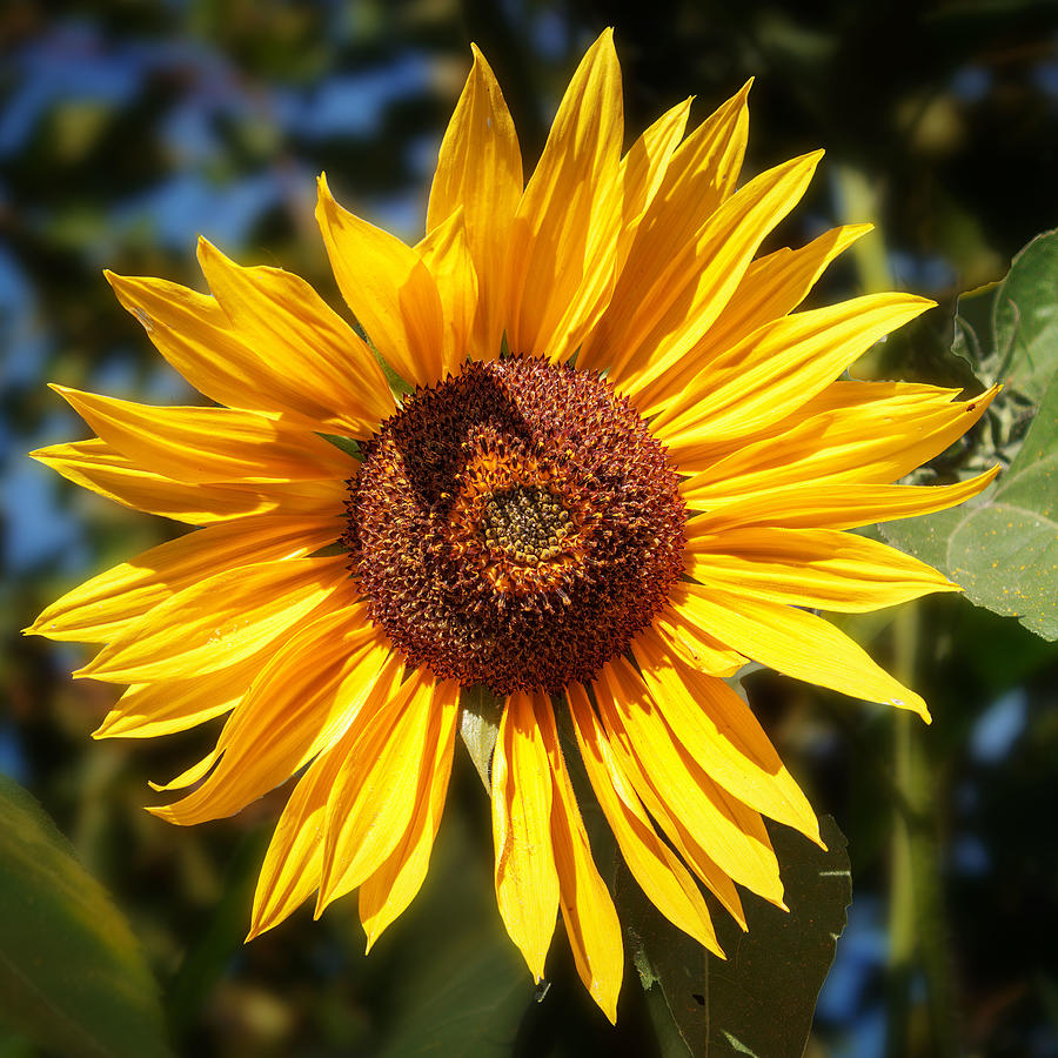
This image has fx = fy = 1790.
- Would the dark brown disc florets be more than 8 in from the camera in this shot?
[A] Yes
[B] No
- A
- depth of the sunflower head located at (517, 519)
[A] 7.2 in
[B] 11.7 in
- B
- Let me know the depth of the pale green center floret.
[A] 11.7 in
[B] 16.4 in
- A
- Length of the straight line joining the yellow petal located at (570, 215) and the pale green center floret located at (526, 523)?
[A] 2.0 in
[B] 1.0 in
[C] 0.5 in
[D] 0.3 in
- A
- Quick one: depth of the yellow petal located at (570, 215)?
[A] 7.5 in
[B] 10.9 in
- B
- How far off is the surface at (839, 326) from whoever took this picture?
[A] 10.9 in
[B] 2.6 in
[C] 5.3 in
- A
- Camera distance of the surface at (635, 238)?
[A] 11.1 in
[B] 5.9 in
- A
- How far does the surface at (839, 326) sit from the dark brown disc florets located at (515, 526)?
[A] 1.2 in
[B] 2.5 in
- B
